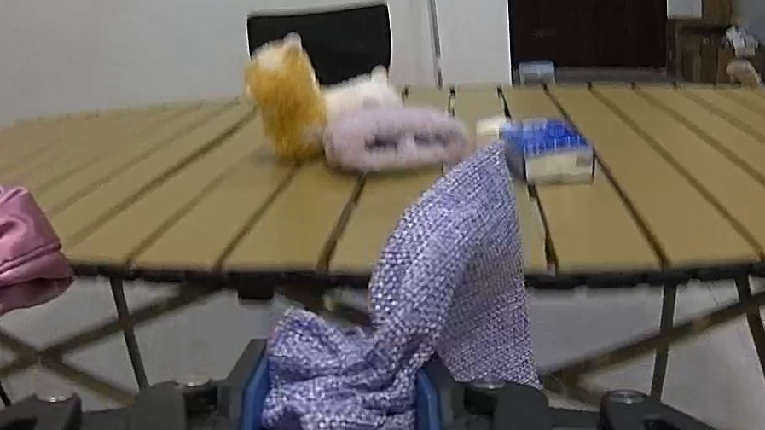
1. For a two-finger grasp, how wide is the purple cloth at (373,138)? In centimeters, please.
4.7 cm
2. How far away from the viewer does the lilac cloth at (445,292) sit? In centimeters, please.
13.6 cm
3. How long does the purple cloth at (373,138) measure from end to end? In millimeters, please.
110 mm
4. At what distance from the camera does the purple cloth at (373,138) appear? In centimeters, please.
46.5 cm
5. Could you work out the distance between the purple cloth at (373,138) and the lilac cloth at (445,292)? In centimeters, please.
33.6 cm
